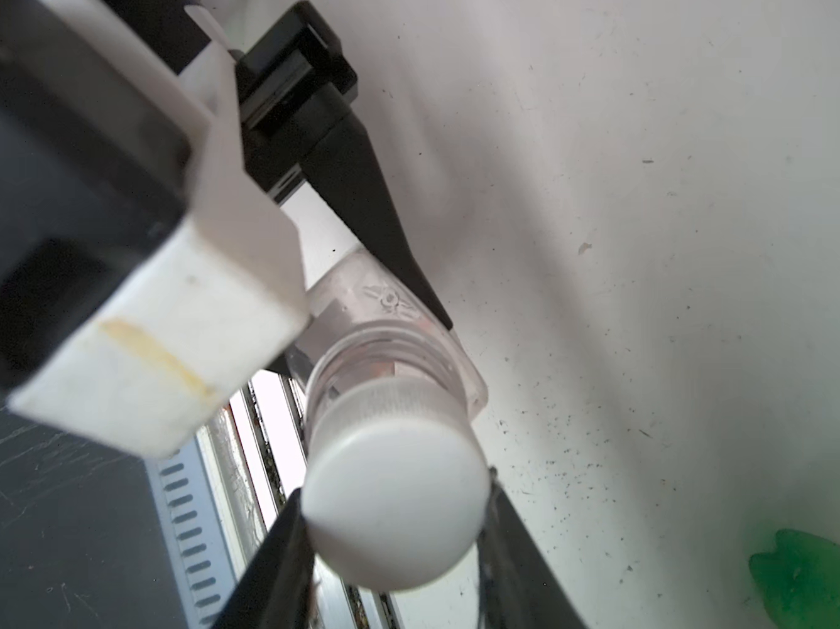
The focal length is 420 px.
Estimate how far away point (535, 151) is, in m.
0.33
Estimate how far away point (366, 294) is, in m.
0.13
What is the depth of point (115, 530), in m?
0.30
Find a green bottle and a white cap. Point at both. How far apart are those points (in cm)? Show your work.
Green bottle: at (837, 604), depth: about 23.7 cm
White cap: at (397, 486), depth: about 8.0 cm
Offset in the image plane: about 28.4 cm
Depth offset = 23.7 - 8.0 = 15.7 cm
Distance = sqrt(offset in the image plane^2 + depth offset^2) = sqrt(28.4^2 + 15.7^2) = 32.5 cm
